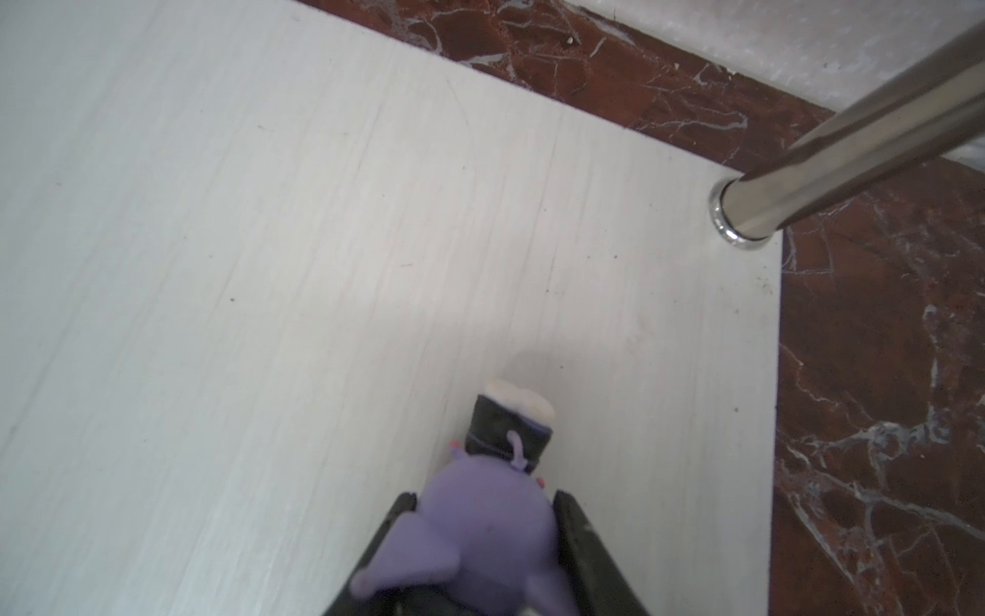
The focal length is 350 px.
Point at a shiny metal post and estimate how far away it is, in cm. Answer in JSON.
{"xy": [800, 175], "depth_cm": 12.0}
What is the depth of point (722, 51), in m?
0.277
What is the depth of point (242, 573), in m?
0.096
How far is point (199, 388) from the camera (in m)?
0.103
